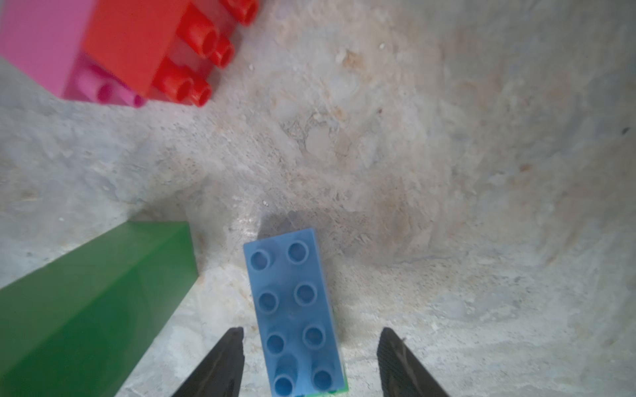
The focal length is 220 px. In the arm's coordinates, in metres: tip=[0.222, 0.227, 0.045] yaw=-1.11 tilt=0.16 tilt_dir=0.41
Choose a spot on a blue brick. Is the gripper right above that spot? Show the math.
Blue brick: at (292, 302)
Spot straight below the gripper: (310, 336)
Gap right in the picture ≈ -0.008 m
Gap up in the picture ≈ 0.014 m
Picture right, in the arm's axes = (cos(yaw), sin(yaw)) = (cos(-1.11), sin(-1.11)) = (0.445, -0.896)
Picture up, in the arm's axes = (-sin(yaw), cos(yaw)) = (0.896, 0.445)
Move = gap right · picture right + gap up · picture up = -0.008 · (0.445, -0.896) + 0.014 · (0.896, 0.445) = (0.009, 0.013) m
New position = tip + move = (0.222, 0.227) + (0.009, 0.013) = (0.231, 0.240) m
Distance to move = √(0.009² + 0.013²) = 0.016 m
Lined up (within 0.02 m)? 0.016 < 0.02, so yes
